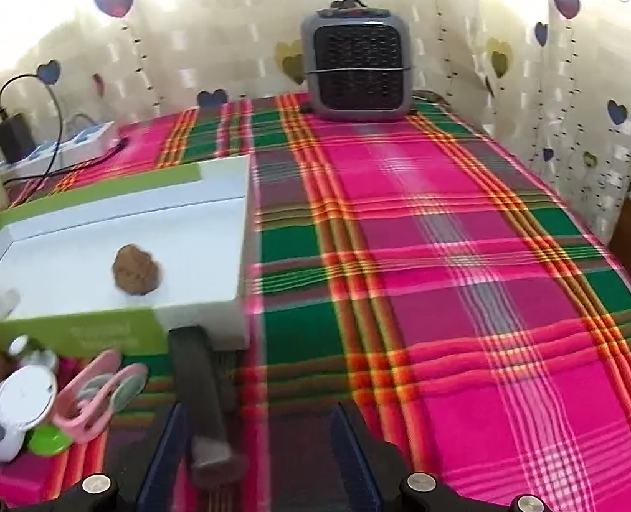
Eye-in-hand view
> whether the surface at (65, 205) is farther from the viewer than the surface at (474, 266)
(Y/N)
Y
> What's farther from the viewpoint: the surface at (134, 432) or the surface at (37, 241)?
The surface at (37, 241) sits farther back.
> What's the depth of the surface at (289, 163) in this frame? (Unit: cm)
I'd estimate 33.4 cm.
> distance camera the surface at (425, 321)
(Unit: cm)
Close to 18.7 cm.
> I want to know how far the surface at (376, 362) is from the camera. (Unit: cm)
Roughly 16.9 cm.
